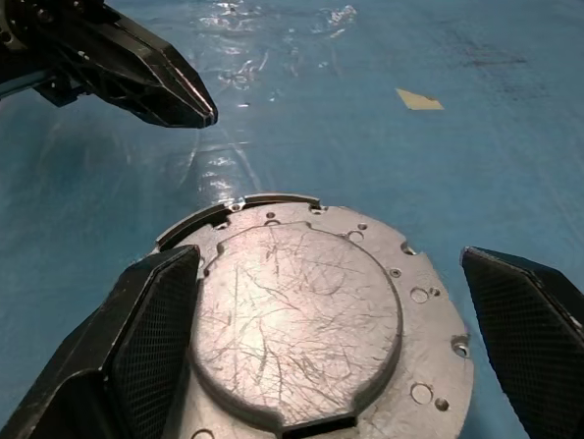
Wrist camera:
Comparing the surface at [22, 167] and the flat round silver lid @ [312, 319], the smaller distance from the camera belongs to the flat round silver lid @ [312, 319].
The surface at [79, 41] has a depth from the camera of 14.2 cm.
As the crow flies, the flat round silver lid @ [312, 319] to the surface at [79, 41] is 13.3 cm.
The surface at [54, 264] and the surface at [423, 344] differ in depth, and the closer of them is the surface at [423, 344].
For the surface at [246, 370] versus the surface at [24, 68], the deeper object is the surface at [24, 68].
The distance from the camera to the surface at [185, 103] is 13.7 cm.
